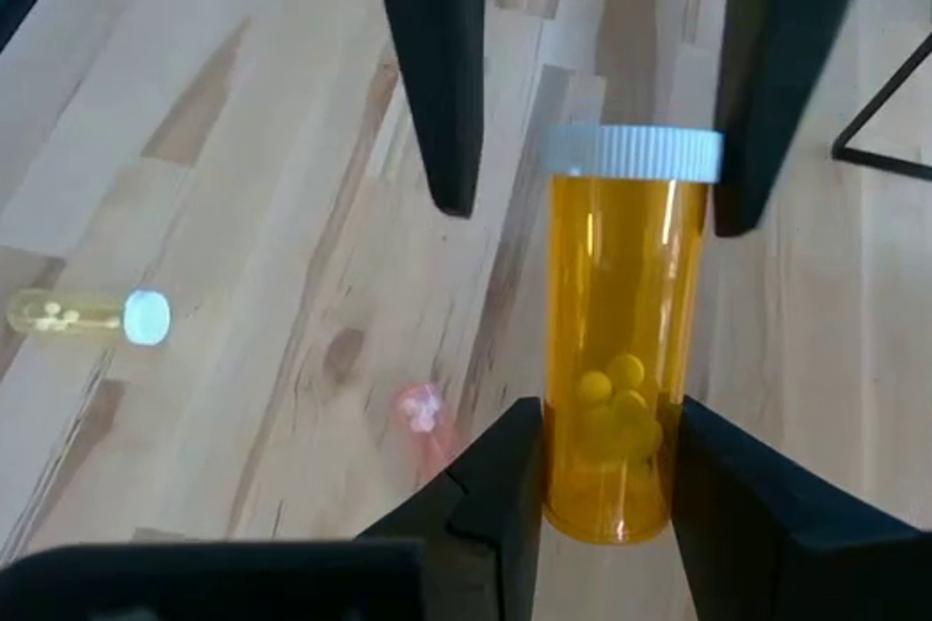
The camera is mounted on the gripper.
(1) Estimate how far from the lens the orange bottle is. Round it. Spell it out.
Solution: Nine centimetres.
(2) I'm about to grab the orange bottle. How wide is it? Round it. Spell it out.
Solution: Two centimetres.
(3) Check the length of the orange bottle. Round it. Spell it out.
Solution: Six centimetres.
